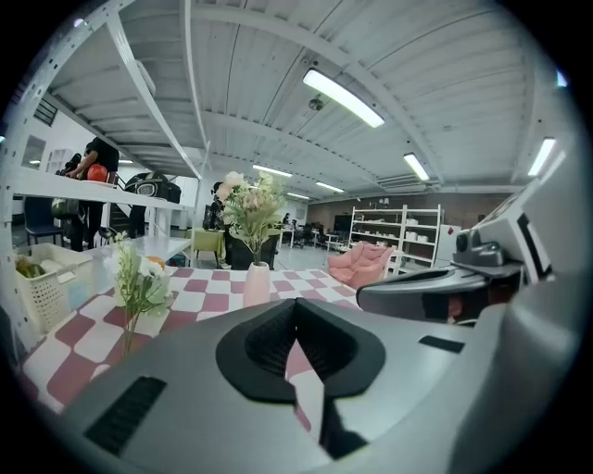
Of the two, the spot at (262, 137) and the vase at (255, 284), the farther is the spot at (262, 137).
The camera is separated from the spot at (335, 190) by 5.00 metres.
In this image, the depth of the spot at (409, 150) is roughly 2.19 metres.
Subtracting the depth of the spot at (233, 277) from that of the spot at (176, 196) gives 0.80 metres.
